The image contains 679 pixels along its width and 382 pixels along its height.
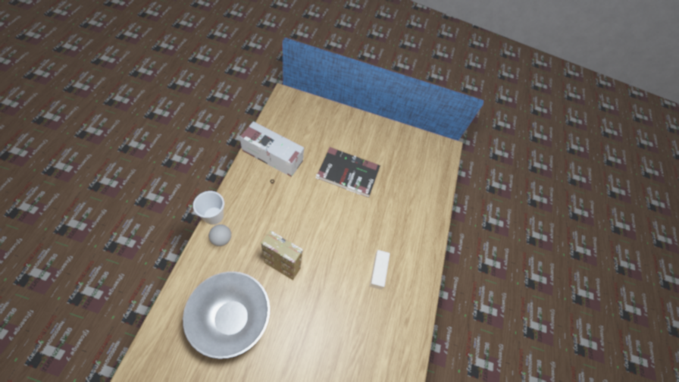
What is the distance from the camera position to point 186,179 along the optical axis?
6.149ft

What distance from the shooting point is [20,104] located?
6.447ft

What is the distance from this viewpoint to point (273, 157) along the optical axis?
1099mm

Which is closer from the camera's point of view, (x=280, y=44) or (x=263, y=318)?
(x=263, y=318)

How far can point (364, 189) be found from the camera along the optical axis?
3.733 ft

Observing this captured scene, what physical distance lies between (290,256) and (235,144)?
4.320 feet

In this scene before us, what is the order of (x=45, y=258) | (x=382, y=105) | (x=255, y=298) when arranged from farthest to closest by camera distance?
1. (x=45, y=258)
2. (x=382, y=105)
3. (x=255, y=298)

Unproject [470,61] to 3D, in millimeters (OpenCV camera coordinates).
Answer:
(958, -947, 2631)

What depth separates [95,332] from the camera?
4.865ft

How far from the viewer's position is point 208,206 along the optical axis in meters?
1.042

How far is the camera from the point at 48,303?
4.961 ft

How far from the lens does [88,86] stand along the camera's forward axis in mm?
2080

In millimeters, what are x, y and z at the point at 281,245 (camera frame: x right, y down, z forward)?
(-139, 130, 869)

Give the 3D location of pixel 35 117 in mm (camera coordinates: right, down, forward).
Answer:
(-1633, -396, 1938)

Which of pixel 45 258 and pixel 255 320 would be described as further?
pixel 45 258

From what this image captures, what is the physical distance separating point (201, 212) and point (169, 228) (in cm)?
84.3

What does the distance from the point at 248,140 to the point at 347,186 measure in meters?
0.334

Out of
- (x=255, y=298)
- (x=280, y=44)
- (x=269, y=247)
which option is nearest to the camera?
(x=269, y=247)

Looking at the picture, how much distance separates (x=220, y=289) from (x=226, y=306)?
4.6 centimetres

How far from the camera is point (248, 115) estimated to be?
212.8 cm

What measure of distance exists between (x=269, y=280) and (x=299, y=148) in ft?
1.315

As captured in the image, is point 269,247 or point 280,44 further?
point 280,44

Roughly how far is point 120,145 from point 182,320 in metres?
1.393
